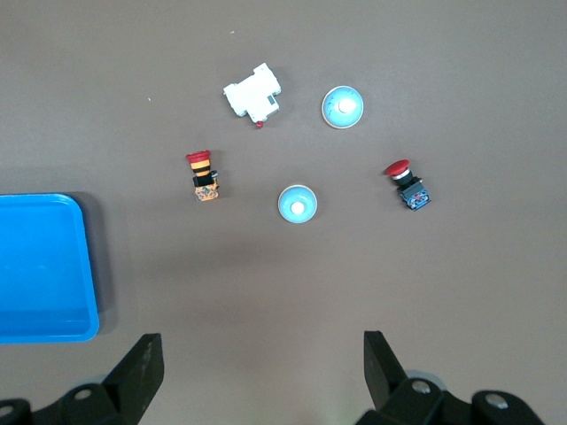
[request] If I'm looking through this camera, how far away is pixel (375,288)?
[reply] 600 mm.
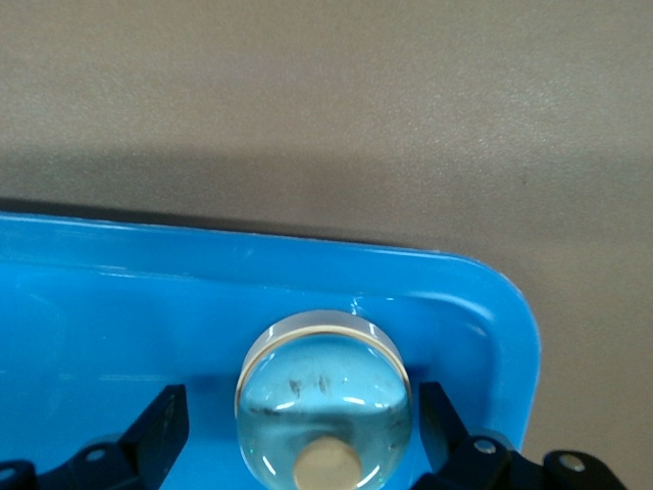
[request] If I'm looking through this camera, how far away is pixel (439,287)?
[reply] 115 mm.
